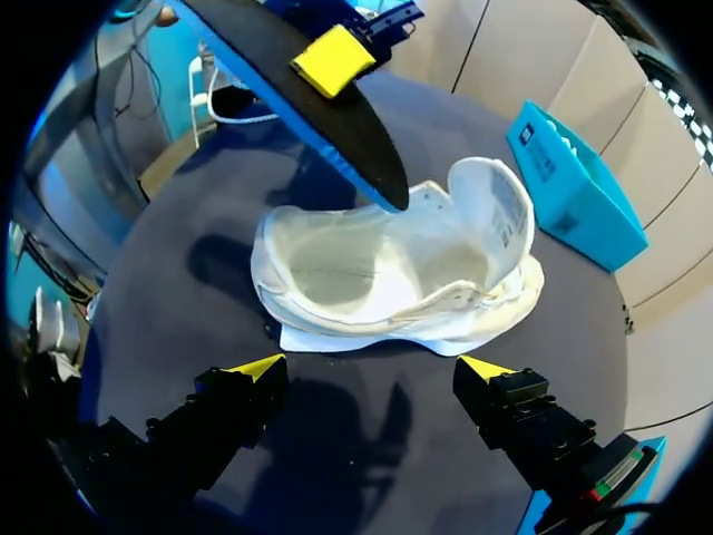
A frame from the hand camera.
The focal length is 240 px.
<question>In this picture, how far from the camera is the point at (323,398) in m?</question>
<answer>0.181 m</answer>
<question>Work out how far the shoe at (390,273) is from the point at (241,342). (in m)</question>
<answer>0.152 m</answer>
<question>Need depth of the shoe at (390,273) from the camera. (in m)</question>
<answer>0.186 m</answer>
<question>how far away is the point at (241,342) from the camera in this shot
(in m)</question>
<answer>0.189 m</answer>
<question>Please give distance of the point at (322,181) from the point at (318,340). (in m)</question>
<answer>0.209 m</answer>
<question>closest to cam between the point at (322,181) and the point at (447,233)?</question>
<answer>the point at (447,233)</answer>
